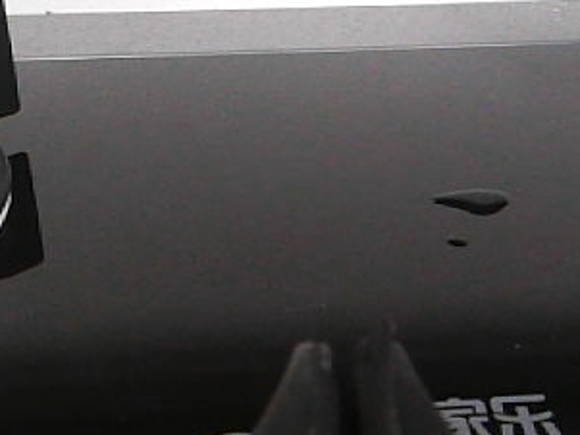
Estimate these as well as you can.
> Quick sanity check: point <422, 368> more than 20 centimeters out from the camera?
Yes.
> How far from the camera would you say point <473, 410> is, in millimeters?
236 millimeters.
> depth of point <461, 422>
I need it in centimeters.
23.2 centimeters.
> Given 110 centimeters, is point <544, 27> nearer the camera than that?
Yes.
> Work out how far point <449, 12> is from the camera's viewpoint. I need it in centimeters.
52.9 centimeters.
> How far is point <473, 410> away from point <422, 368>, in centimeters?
2.1 centimeters.
